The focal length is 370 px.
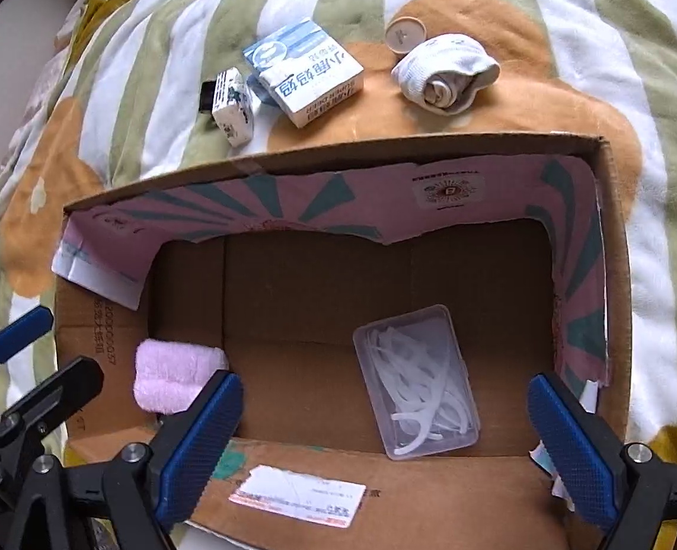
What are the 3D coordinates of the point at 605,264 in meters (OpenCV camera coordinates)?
(0.084, -0.003, 0.094)

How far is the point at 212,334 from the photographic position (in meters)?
0.249

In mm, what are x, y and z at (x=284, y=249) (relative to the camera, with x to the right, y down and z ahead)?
(-35, -16, 236)

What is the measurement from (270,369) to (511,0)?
0.336 m

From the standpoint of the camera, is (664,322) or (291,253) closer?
(664,322)

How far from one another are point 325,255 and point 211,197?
0.264 ft

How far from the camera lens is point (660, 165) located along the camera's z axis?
0.149 metres

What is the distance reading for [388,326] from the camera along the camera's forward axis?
0.656 ft

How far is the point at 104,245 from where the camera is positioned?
0.725 feet

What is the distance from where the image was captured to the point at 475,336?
0.181 m

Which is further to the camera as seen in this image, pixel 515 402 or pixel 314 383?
pixel 314 383

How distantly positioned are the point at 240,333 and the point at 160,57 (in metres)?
0.341

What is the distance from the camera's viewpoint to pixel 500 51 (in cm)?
20.9

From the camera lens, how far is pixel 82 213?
194mm

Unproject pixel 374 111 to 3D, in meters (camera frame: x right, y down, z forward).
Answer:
(0.023, -0.115, 0.238)

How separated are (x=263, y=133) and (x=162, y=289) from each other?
0.491 feet

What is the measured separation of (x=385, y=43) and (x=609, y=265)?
249 mm

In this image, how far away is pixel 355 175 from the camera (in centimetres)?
13.8

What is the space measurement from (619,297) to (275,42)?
0.288m

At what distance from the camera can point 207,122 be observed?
12.34 inches

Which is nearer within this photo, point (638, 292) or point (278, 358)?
point (638, 292)

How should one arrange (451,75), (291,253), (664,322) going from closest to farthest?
(664,322) < (451,75) < (291,253)

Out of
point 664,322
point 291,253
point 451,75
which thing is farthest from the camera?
point 291,253
